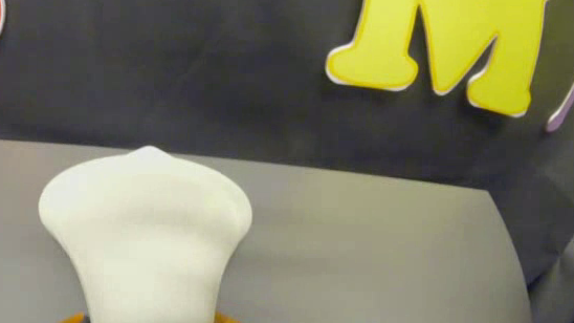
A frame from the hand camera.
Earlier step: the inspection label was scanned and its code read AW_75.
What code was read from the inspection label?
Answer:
AW_75
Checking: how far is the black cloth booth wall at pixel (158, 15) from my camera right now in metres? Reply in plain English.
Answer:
The black cloth booth wall at pixel (158, 15) sits 0.306 metres from the camera.
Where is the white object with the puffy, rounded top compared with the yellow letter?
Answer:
The white object is below and to the left of the yellow letter.
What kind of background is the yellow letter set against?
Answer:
A plain, dark backdrop
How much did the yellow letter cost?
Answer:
I can't tell the letter's price from the photo.
